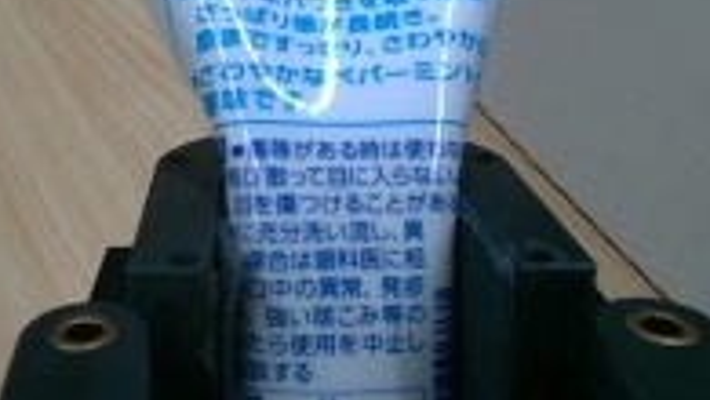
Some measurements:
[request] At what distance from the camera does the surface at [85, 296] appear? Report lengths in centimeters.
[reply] ~23.5 cm
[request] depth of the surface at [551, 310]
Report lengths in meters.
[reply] ~0.077 m
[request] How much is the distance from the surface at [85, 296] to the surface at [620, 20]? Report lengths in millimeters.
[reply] ~170 mm
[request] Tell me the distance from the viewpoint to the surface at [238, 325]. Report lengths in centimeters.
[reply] ~8.7 cm
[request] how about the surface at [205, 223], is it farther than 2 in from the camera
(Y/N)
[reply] Y
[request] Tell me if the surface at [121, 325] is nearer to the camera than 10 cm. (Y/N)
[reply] Y
